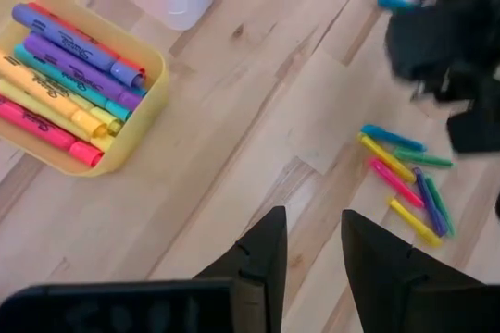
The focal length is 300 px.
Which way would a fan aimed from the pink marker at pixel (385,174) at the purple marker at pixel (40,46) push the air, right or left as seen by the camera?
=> Left.
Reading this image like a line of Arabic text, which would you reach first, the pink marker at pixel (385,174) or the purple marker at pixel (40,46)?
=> The pink marker.
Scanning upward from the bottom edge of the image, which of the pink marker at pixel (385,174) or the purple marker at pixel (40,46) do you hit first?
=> The pink marker.
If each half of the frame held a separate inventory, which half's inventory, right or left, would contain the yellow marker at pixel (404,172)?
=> Right.
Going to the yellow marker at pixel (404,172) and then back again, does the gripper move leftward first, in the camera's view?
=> No.
